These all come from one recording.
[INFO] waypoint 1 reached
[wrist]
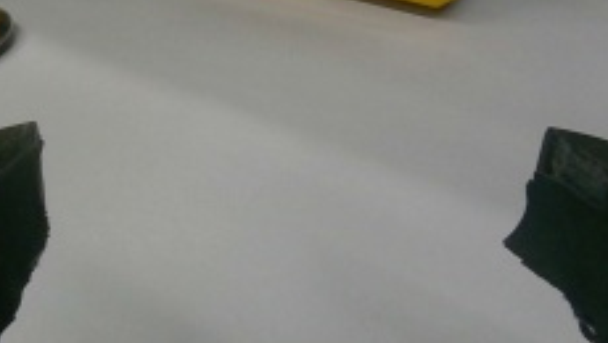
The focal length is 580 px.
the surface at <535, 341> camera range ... 19 centimetres
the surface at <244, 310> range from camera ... 19 centimetres
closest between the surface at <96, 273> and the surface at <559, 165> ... The surface at <559, 165>
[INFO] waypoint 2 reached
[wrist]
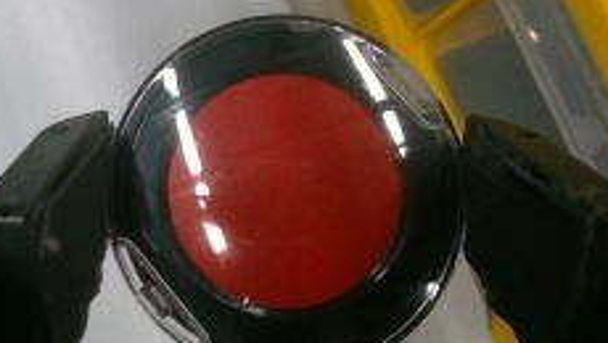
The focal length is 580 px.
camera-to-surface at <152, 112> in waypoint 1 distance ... 26 centimetres
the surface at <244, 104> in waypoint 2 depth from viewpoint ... 8 centimetres
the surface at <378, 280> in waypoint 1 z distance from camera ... 20 centimetres
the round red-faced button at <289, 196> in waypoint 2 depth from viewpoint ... 8 centimetres
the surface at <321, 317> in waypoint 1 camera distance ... 19 centimetres
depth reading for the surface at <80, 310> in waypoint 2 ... 8 centimetres
